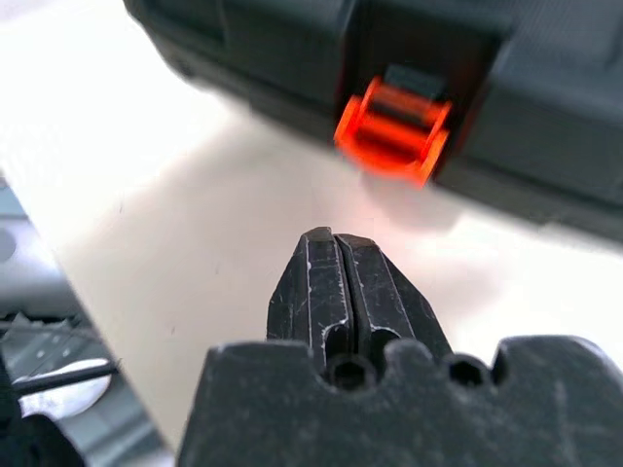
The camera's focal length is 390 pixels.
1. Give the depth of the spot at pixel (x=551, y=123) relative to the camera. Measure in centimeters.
8.8
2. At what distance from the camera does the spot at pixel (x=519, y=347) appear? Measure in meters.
0.051
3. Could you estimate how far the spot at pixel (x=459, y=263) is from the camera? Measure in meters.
0.124
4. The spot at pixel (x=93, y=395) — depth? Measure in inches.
28.3
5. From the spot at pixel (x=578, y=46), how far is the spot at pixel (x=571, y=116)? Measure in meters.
0.016
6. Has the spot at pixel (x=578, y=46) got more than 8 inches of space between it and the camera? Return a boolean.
False
